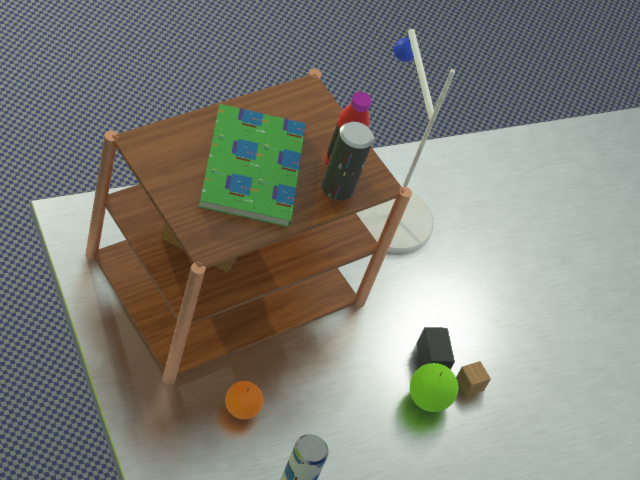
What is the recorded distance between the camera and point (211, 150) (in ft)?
7.432

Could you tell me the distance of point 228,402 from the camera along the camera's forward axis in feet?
7.659

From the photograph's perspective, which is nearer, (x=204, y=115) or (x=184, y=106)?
(x=204, y=115)

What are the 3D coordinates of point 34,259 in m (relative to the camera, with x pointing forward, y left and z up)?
(3.236, 0.634, -0.043)

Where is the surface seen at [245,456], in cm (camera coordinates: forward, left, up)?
(232.3, 11.9, -34.5)

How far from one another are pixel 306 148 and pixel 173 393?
45.2cm

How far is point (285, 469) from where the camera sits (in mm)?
2252

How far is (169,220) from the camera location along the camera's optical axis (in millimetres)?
2184

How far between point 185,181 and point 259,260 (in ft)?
0.686

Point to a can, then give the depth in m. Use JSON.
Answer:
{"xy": [347, 160], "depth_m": 2.204}

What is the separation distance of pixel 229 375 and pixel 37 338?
2.747ft

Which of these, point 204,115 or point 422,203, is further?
point 422,203

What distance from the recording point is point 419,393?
240.9 centimetres

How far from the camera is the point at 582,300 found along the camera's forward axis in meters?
2.679

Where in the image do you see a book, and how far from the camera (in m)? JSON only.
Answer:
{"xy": [253, 165], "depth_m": 2.266}

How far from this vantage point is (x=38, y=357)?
308.5cm

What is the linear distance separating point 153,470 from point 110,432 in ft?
0.306

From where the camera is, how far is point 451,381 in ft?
7.920
